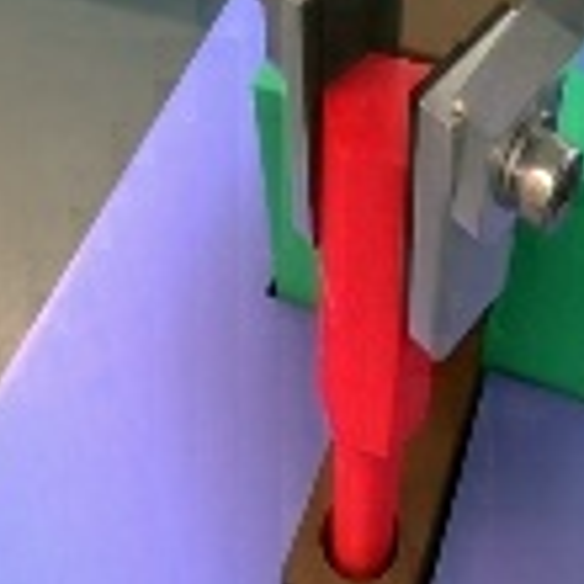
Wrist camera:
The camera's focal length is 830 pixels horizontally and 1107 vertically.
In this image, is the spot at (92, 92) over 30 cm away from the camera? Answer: yes
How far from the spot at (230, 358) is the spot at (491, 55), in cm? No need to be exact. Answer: approx. 14 cm
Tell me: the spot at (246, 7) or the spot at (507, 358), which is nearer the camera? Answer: the spot at (507, 358)
